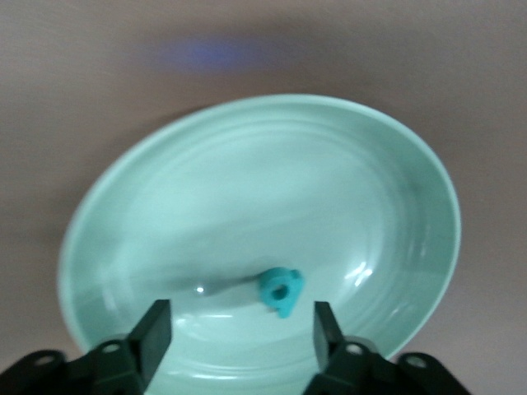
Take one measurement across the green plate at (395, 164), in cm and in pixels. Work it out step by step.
Actual size: about 18.7 cm
Edges: (62, 244), (459, 244)
Size in pixels = 459 - 62 = 397 px
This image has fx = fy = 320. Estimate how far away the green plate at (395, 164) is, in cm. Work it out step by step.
Distance from the camera = focal length * actual size / size in pixels = 320 * 18.7 / 397 = 15.1 cm
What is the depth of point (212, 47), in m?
0.129
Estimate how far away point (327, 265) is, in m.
0.185
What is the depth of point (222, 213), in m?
0.158
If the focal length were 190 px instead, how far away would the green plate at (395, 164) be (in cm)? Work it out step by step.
Distance from the camera = focal length * actual size / size in pixels = 190 * 18.7 / 397 = 8.9 cm
